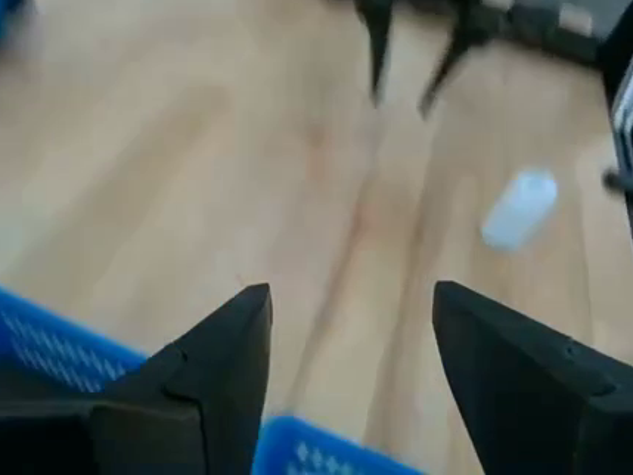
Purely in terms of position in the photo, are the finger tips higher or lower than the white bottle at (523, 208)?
lower

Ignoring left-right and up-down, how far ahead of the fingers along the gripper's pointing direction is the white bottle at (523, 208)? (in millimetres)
219 millimetres

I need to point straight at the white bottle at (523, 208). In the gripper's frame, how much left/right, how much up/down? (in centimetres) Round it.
right by 14 centimetres; down by 6 centimetres

